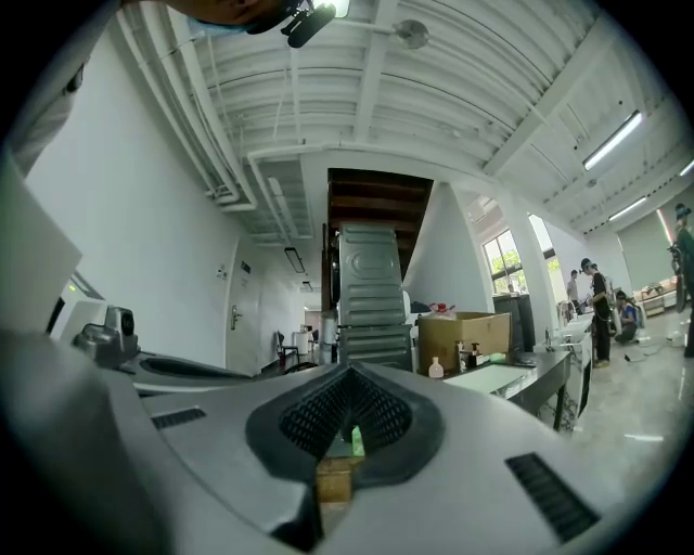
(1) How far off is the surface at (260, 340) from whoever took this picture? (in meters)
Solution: 2.67
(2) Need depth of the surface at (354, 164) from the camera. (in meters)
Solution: 1.42
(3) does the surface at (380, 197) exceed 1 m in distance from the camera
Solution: yep
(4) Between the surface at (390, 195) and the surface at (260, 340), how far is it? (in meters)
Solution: 3.15
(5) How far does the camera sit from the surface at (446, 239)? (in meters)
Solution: 1.77
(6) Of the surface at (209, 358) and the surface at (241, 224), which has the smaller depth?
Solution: surface at (209, 358)
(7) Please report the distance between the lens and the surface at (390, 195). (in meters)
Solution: 1.92
